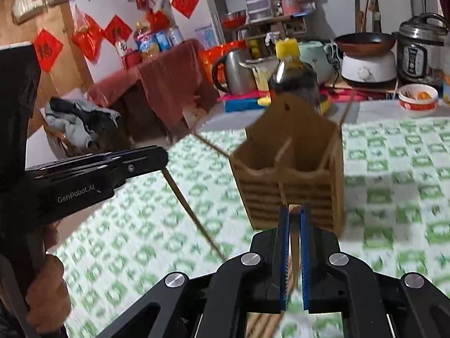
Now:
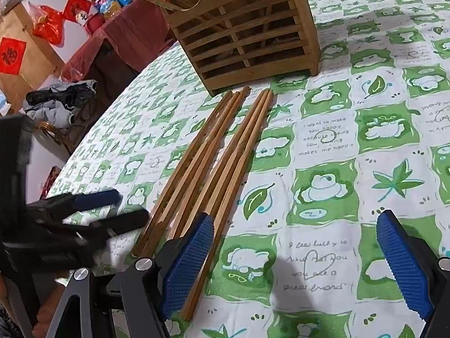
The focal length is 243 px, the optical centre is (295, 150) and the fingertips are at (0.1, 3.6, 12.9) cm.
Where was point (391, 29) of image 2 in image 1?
[400, 203]
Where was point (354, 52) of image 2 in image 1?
[368, 226]
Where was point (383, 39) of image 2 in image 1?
[391, 216]
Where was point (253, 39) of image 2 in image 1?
[297, 201]
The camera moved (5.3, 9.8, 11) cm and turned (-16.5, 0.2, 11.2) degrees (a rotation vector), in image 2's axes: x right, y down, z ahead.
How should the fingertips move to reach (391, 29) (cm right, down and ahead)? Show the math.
Same point in image 1: (400, 203)
Lens distortion: too large to triangulate
Estimated depth ≈ 26.3 cm
Right of the camera ≈ 12.2 cm
Down from the camera ≈ -15.3 cm
From the fingertips = (right, down, depth) - fingertips = (12.2, -15.3, 26.3) - (0.1, 3.6, 12.9) = (12.1, -18.9, 13.4) cm
Between the fingers? no
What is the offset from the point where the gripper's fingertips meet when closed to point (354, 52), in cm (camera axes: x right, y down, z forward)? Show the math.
Same point in image 1: (368, 226)
Lens distortion: too large to triangulate
Estimated depth ≈ 24.9 cm
Right of the camera ≈ 6.6 cm
Down from the camera ≈ -10.9 cm
From the fingertips = (right, down, depth) - fingertips = (6.6, -10.9, 24.9) - (0.1, 3.6, 12.9) = (6.5, -14.5, 12.0) cm
Between the fingers? no
